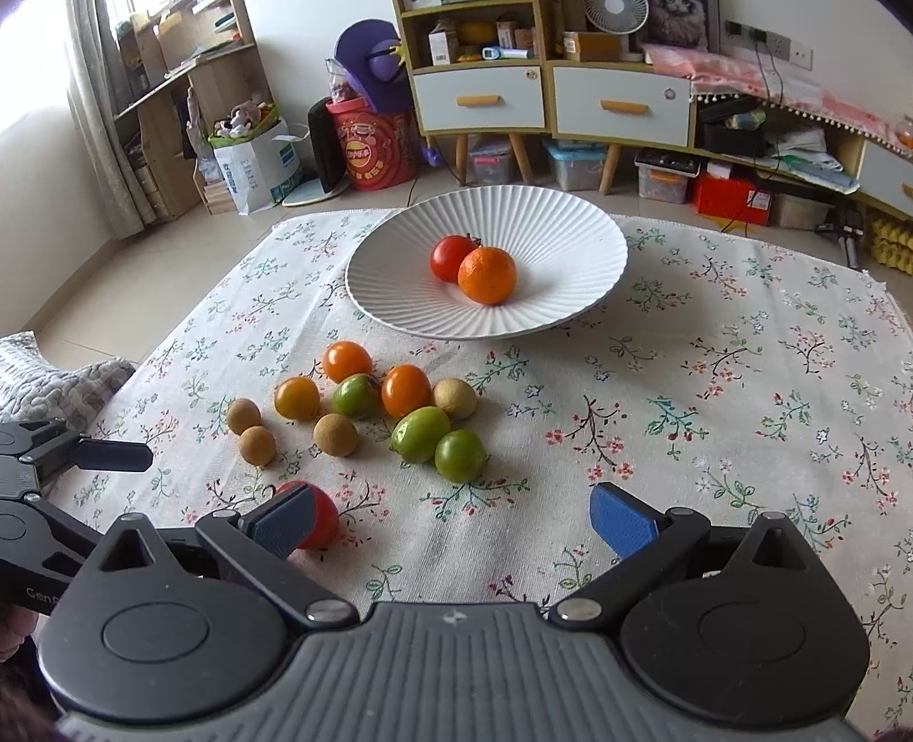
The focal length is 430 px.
Which one is closer up, the white plate or the floral cloth at pixel [740, 377]?
Answer: floral cloth
distance from camera to the orange at pixel [486, 277]? [inches] A rough figure will do. Number only.
Answer: 11
the orange at pixel [486, 277] broader than 2.1 inches
(Y/N)
Answer: N
Find the distance between the red tomato at pixel [328, 508] and the camera. [inches] A rough figure will do. Number only.
Answer: 8
